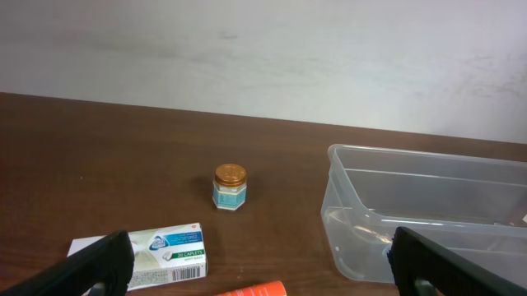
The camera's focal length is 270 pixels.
Panning which way, left or right, would bring the box at (x=169, y=247) through the centre of the view before it exits?
a. right
b. left
b
From the point of view of a person staring straight into this camera, is the box at (x=169, y=247) toward their right or left?
a. right
b. left
a
